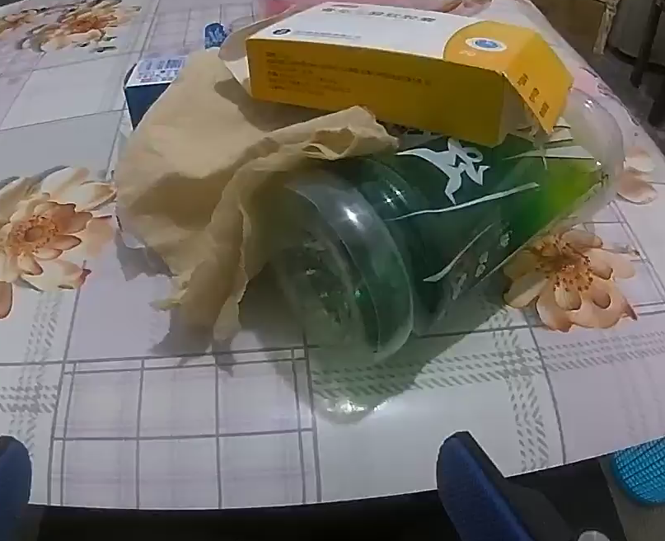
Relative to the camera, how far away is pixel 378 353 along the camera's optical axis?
0.539 feet

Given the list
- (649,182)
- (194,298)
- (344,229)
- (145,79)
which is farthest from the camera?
(649,182)

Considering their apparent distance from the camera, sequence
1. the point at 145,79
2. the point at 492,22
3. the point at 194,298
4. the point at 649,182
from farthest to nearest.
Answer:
the point at 649,182 > the point at 145,79 > the point at 492,22 > the point at 194,298

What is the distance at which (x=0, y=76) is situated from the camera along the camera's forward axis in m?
0.357

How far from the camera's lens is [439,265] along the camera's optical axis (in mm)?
159

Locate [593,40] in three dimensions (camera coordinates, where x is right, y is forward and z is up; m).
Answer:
(0.848, 1.320, 0.712)

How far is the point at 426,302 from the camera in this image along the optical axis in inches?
6.33

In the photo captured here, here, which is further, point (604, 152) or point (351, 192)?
point (604, 152)

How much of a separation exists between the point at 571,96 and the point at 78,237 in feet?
0.834

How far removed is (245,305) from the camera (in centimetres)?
21.0

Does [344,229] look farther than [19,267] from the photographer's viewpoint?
No

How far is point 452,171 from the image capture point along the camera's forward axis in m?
0.175

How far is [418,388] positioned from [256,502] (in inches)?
2.96

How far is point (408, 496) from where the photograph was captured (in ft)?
0.560

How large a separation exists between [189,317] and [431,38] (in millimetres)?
147

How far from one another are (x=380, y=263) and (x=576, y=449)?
117 millimetres

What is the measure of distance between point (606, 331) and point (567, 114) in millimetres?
100

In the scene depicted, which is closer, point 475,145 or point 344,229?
point 344,229

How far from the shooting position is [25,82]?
0.343 meters

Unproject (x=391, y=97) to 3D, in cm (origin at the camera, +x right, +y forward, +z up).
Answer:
(2.5, 19.2, 6.8)

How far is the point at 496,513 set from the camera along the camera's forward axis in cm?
8.3

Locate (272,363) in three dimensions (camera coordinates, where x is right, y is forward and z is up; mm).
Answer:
(-23, 195, -36)

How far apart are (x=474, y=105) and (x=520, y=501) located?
0.139 meters
